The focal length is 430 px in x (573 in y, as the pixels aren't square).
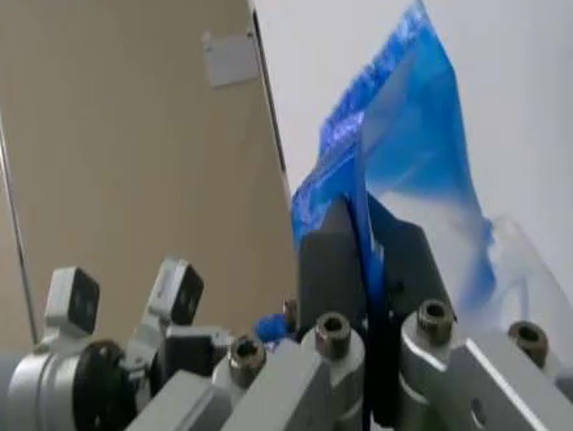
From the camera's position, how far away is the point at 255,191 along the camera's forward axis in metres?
2.372

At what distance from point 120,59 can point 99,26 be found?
6.20 inches

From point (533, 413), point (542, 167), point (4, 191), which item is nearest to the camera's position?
point (533, 413)

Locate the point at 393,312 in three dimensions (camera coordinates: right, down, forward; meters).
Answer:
(0.024, 0.016, 0.094)

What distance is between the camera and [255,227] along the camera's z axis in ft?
7.780

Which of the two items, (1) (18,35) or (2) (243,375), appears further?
(1) (18,35)

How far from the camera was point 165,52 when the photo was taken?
2275 mm

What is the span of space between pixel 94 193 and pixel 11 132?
17.14 inches

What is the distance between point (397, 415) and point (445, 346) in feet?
0.059

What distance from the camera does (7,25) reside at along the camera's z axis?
6.933 ft

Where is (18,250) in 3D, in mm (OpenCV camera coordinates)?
(-1293, 126, 2103)

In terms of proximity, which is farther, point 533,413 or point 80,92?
point 80,92

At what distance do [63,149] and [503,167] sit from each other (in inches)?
86.22

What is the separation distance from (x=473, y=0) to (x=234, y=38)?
2.055 m

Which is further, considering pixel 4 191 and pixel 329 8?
pixel 4 191

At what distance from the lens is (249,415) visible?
0.069 meters

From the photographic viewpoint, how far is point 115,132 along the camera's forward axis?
2214 millimetres

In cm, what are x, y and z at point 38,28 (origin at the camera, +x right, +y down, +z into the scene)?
(-122.7, -69.7, 214.2)

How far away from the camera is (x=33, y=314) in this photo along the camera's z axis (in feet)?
6.927

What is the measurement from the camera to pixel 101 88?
2201 mm

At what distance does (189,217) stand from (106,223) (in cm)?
41.4

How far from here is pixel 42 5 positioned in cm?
214.8

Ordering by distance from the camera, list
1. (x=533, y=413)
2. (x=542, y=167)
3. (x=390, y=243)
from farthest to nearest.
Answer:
(x=542, y=167)
(x=390, y=243)
(x=533, y=413)
